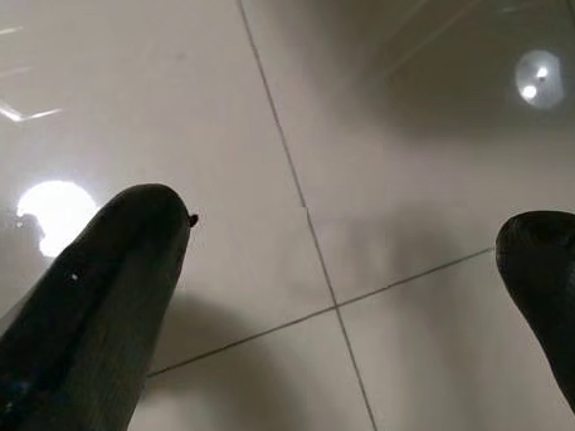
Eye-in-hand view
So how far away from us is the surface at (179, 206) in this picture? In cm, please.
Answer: 9.8 cm
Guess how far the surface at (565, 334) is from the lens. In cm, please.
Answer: 8.1 cm
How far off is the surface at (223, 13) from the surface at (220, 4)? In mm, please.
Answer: 12 mm
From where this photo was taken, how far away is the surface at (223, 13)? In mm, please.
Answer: 655 mm
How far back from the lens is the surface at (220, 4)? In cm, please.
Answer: 65.4 cm
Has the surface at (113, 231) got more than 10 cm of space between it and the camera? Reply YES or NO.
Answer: NO
